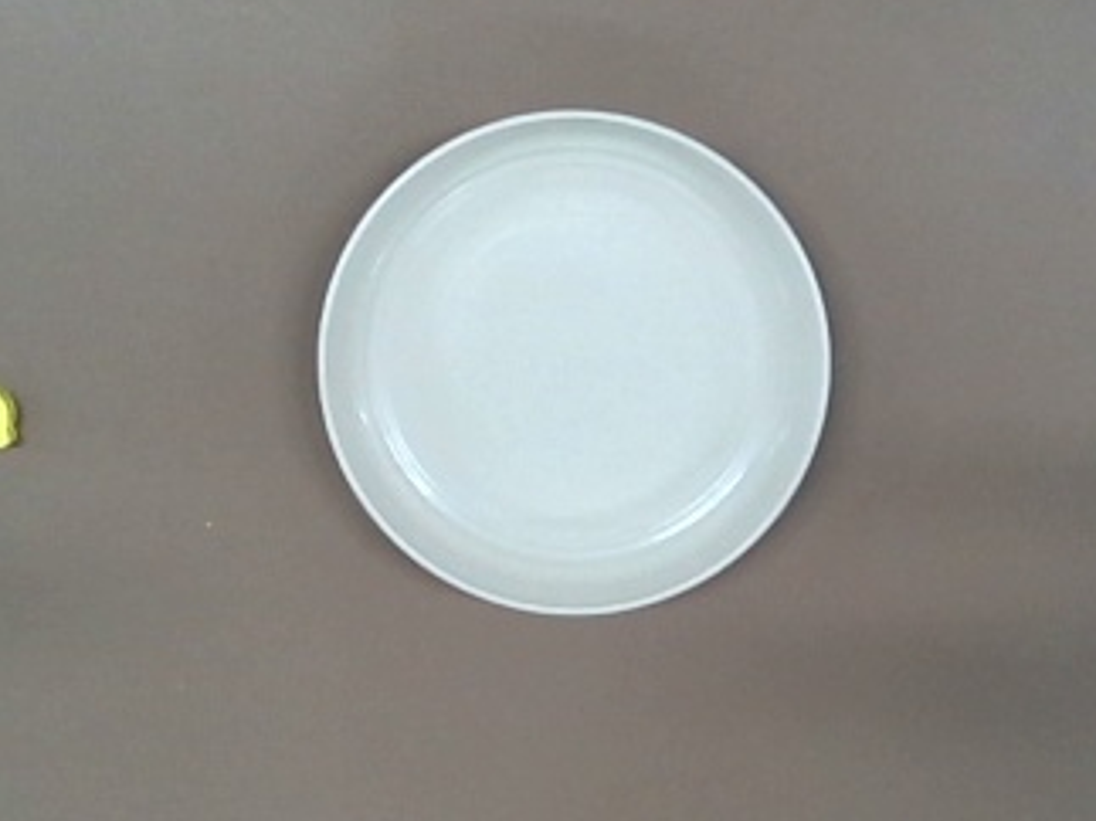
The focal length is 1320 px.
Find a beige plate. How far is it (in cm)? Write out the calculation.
Location: (575, 357)
Edges: (317, 364), (833, 364)
Size in pixels = 833 - 317 = 516 px
Actual size ≈ 20.0 cm
Depth = focal length * actual size / size in pixels = 1320 * 20.0 / 516 = 51.2 cm
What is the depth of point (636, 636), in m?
0.56
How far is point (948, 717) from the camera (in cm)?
56.4
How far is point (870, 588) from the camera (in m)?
0.55
